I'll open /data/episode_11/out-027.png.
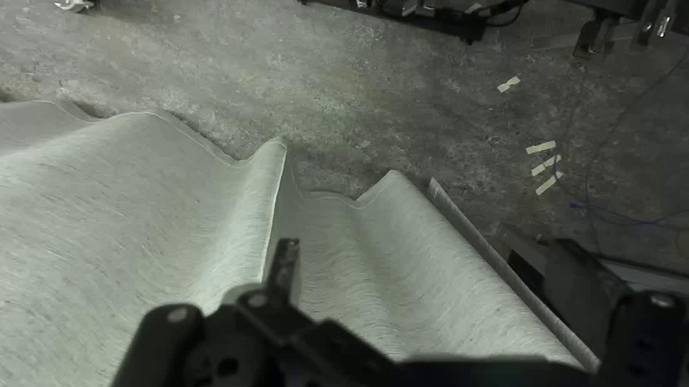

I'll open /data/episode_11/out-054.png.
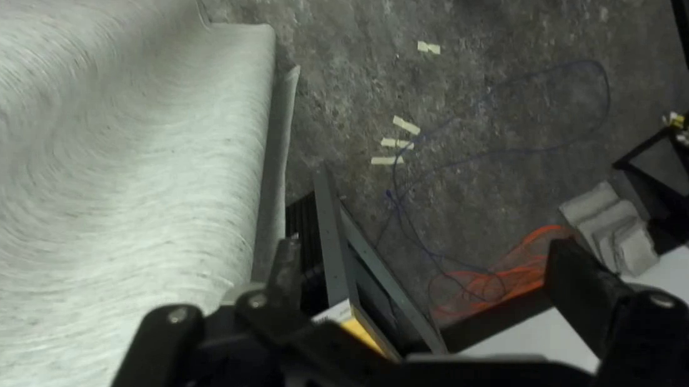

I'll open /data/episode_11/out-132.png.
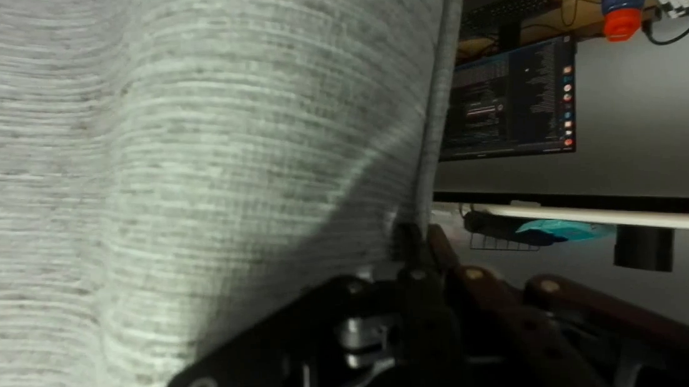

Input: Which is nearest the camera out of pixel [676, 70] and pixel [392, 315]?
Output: pixel [392, 315]
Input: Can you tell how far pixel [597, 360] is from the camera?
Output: around 0.11 m
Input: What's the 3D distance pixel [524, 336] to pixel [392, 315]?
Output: around 0.04 m
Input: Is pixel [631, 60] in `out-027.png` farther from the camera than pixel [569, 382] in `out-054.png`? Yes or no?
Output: yes
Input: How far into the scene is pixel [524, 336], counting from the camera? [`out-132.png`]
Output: around 0.09 m
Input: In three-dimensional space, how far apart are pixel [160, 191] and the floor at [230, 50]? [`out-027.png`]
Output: around 0.67 m
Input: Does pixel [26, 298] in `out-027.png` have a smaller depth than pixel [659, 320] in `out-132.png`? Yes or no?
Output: no
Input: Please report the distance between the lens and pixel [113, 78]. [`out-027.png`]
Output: around 1.47 m
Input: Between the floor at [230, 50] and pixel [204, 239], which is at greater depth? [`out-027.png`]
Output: the floor at [230, 50]
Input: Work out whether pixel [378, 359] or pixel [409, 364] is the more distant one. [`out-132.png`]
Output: pixel [378, 359]
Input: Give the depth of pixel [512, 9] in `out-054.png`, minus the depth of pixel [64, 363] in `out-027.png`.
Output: 0.90 m
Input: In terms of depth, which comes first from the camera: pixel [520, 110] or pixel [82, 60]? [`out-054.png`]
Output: pixel [82, 60]
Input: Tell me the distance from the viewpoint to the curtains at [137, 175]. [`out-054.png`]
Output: around 0.45 m
